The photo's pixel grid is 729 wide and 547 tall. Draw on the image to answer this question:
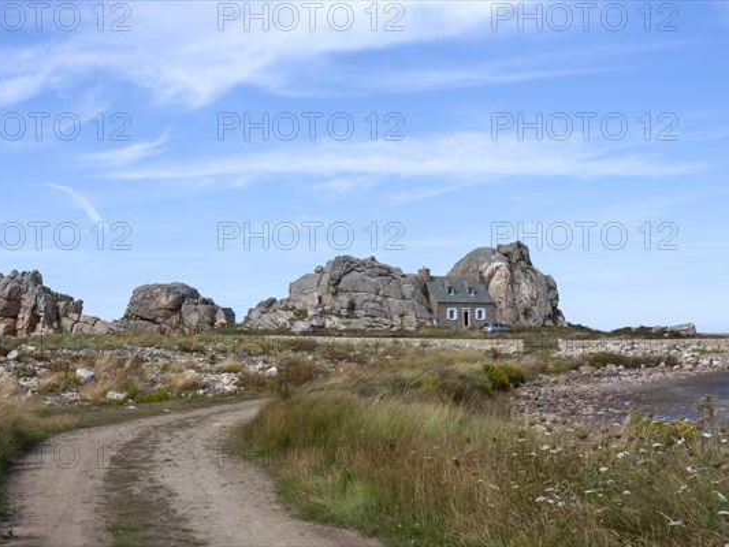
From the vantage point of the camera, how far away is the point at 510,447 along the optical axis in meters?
10.7

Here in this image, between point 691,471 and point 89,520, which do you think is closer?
point 691,471

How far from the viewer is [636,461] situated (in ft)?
28.8

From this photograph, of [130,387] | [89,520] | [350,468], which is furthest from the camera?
[130,387]

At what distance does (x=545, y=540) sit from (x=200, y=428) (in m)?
12.3

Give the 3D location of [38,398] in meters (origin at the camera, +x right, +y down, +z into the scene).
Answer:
(-9.11, 3.50, 23.27)

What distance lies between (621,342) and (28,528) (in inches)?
2409

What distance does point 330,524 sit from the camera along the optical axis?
9955 mm

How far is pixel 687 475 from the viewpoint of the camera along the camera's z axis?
7852 millimetres

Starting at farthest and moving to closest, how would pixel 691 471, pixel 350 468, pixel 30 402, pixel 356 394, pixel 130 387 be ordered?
pixel 130 387 > pixel 30 402 > pixel 356 394 > pixel 350 468 > pixel 691 471

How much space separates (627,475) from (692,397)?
28600 mm

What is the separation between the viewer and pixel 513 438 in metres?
11.4

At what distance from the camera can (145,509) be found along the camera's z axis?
10505 millimetres

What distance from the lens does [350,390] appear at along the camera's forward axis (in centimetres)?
1922

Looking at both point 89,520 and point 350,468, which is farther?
point 350,468

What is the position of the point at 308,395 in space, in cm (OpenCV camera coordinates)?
(-113, 247, 1684)

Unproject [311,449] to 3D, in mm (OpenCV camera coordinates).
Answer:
(-869, 2862, 13605)

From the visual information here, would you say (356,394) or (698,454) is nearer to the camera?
(698,454)

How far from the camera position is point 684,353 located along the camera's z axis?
5983cm

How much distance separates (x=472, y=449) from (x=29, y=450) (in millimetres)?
8807

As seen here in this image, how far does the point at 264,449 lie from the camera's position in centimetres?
1484

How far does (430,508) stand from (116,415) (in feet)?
44.6

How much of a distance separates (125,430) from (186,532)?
9.46 m
